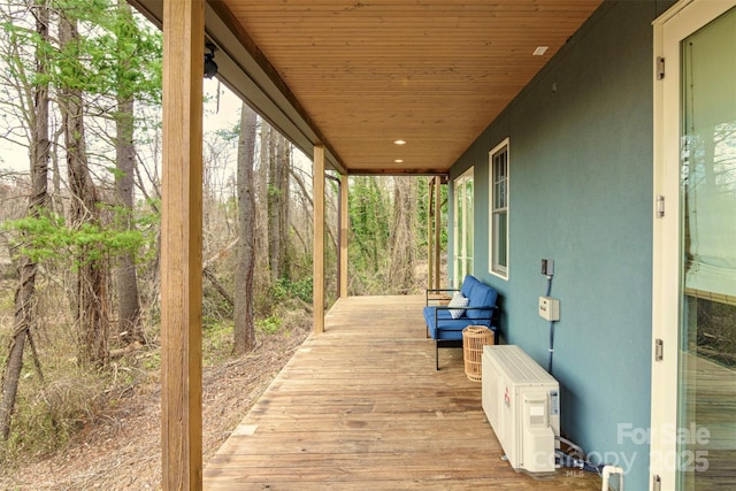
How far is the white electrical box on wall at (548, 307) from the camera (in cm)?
237.9
